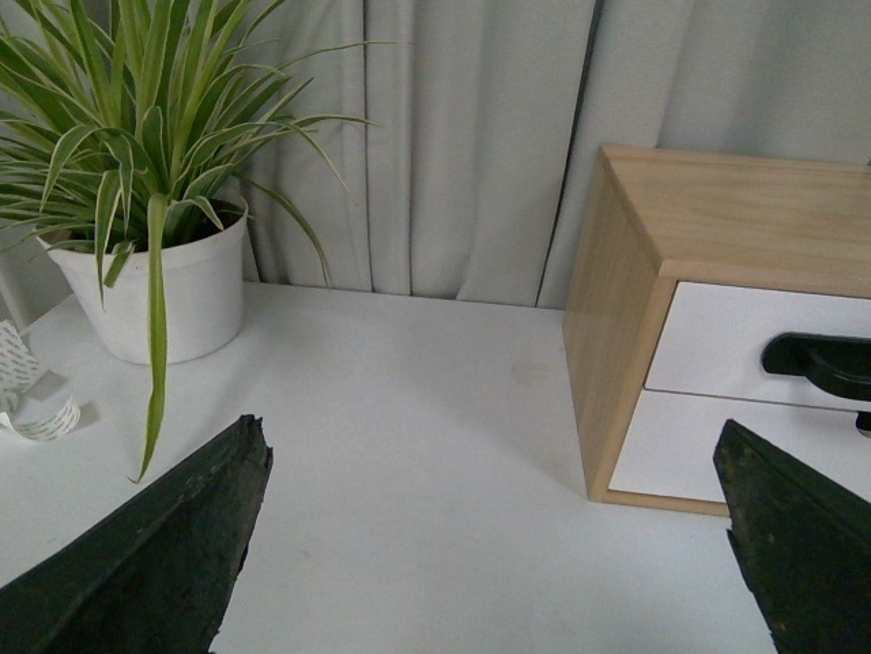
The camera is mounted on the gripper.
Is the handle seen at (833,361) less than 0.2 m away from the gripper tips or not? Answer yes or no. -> No.
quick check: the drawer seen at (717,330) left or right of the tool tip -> Right, as far as I can tell.
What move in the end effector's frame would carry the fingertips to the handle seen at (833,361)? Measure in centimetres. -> It's 21.9 cm right, 10.1 cm down and 18.1 cm forward.
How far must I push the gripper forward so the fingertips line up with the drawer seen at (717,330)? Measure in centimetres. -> Something like 20.2 cm.
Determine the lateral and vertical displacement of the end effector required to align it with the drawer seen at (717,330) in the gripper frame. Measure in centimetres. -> Move 15.9 cm right and 9.3 cm down.
